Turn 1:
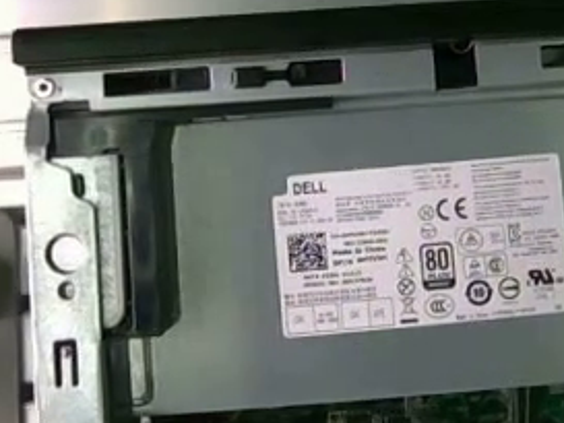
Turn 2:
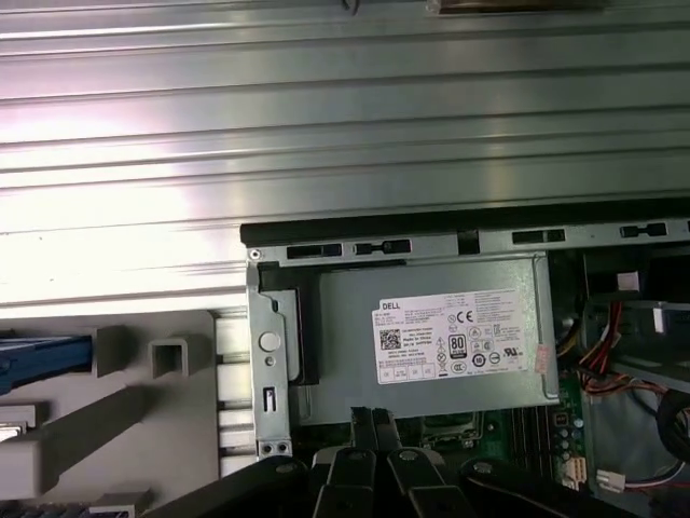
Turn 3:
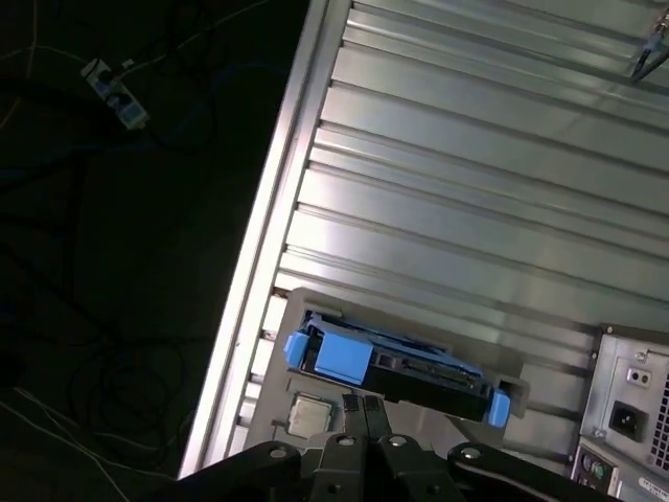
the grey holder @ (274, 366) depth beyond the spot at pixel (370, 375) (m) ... 0.145
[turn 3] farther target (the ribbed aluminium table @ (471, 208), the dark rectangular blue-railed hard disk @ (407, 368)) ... ribbed aluminium table
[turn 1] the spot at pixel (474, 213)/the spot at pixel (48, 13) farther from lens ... spot at pixel (48, 13)
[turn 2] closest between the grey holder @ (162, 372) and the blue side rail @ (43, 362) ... blue side rail
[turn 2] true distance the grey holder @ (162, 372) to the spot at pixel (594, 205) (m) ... 0.316
